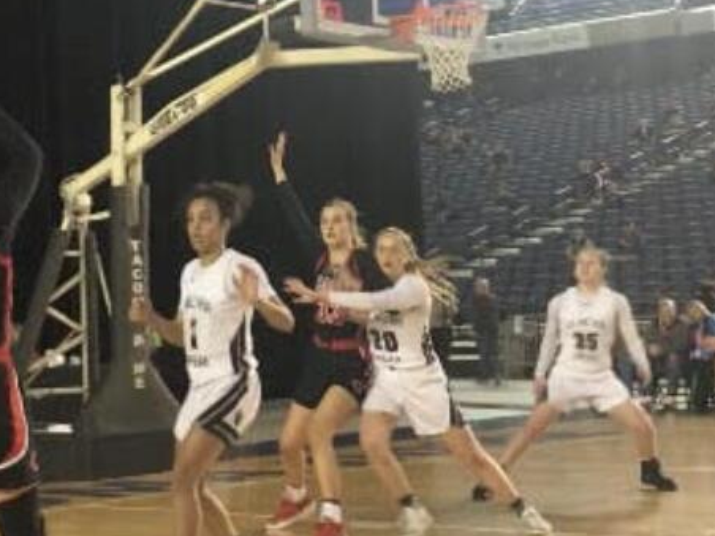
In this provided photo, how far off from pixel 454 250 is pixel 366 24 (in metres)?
15.8

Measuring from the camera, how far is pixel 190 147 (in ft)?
64.1

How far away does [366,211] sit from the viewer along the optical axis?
2191cm

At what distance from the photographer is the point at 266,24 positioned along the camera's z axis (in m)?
14.1

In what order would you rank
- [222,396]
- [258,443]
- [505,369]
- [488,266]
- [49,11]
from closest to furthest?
[222,396], [258,443], [49,11], [505,369], [488,266]

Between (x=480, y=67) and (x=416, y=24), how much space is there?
66.1 ft

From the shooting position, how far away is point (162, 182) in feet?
62.8

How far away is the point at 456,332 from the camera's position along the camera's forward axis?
1062 inches

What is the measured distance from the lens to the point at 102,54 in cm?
1850

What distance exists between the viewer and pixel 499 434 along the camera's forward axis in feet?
52.2

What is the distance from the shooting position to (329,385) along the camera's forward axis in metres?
9.11

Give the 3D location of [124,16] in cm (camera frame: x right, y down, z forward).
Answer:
(-262, -282, 1882)

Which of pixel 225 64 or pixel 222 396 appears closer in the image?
pixel 222 396

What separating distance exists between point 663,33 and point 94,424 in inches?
929

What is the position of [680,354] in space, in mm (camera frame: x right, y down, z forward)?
(3673, 987, 19554)

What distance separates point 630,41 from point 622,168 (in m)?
4.12

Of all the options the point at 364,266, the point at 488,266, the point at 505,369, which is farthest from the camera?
the point at 488,266

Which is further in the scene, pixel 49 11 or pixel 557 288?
pixel 557 288

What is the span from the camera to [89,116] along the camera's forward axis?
1837cm

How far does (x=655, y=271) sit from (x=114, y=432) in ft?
54.1

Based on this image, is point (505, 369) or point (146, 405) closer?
point (146, 405)

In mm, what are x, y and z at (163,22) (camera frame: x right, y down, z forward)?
(-2222, -2813, 19253)

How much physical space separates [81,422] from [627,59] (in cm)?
2377
